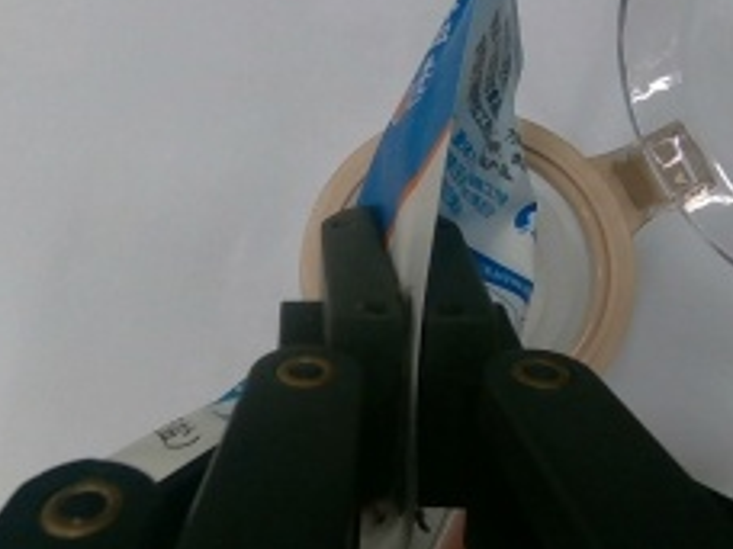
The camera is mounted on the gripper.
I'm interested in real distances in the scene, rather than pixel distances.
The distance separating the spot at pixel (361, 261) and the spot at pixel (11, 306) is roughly 21.5cm.
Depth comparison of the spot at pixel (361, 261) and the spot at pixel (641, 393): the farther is the spot at pixel (641, 393).
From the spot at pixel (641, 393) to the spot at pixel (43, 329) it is 22.8cm.
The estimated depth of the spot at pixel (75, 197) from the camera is 26.7cm.
